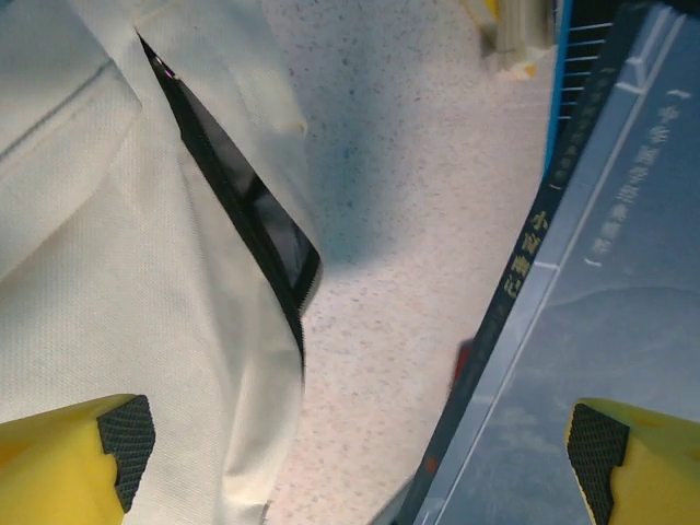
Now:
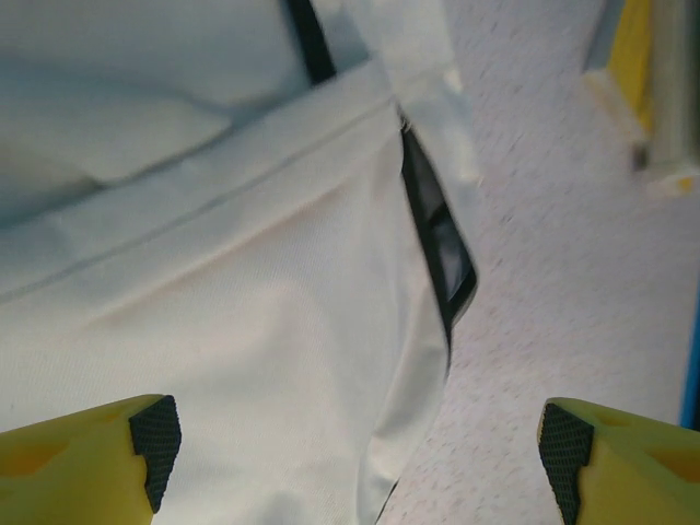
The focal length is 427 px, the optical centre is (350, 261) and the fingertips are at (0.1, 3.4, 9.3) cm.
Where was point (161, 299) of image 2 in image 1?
out of view
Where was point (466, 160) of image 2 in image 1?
[282, 105]
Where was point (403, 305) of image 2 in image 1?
[233, 316]
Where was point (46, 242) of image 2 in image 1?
out of view
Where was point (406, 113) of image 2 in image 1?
[163, 60]
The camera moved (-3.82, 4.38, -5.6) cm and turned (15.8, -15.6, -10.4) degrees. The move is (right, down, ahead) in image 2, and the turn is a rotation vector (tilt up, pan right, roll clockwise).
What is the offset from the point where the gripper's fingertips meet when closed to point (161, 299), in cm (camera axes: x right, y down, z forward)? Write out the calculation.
Match in image 1: out of view, so can't triangulate
Depth by eye ~ 14.6 cm
Right of the camera = (x - centre x) * depth / focal length = (161 - 350) * 14.6 / 427 = -6.5 cm
Down from the camera = (y - centre y) * depth / focal length = (299 - 261) * 14.6 / 427 = 1.3 cm
From the fingertips = (right, down, depth) - fingertips = (-6.5, 1.3, 14.6) - (0.1, 3.4, 9.3) = (-6.6, -2.1, 5.3) cm
Between the fingers? no
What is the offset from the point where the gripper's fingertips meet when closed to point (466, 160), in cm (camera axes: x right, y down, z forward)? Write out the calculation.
Match in image 1: (282, 105)
Lens distortion: small
Without the rotation = (282, 105) rotated by (-15.8, 15.6, 10.4) degrees = (417, 230)
Parallax in y = 230 - 160 = 70 px
Pixels from centre = 230 - 261 = -31 px
Depth = (focal length * move down - pixels from centre * move ahead) / parallax = (427 * 4.38 - (-31) * (-5.6)) / 70 = (1870.26 - 173.6) / 70 = 1696.66 / 70 = 24.2 cm
Right of the camera = (x - centre x) * depth / focal length = (466 - 350) * 24.2 / 427 = 6.6 cm
Down from the camera = (y - centre y) * depth / focal length = (160 - 261) * 24.2 / 427 = -5.7 cm
From the fingertips = (right, down, depth) - fingertips = (6.6, -5.7, 24.2) - (0.1, 3.4, 9.3) = (6.5, -9.1, 14.9) cm
Between the fingers? no
